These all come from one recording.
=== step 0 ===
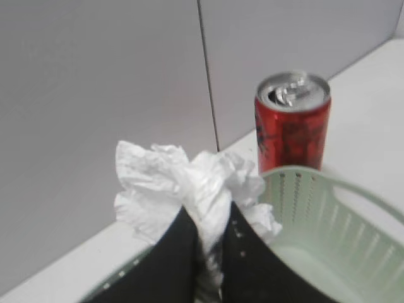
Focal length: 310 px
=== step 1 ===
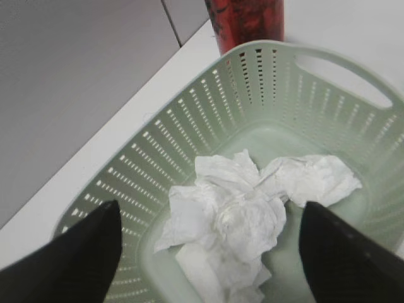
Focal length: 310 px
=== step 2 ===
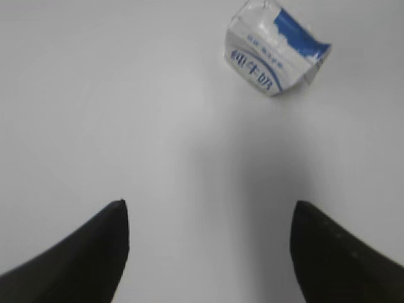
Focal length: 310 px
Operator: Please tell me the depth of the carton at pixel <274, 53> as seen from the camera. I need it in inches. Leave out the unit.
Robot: 8.2
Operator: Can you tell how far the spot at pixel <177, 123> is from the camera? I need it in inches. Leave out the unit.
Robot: 12.6
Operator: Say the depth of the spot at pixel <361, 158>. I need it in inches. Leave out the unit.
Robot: 12.1
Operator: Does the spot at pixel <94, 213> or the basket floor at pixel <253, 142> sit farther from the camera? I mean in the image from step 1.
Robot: basket floor at pixel <253, 142>
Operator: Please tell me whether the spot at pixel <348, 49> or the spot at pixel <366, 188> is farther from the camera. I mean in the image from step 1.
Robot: spot at pixel <348, 49>
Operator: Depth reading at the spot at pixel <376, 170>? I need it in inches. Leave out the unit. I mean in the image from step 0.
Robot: 15.9
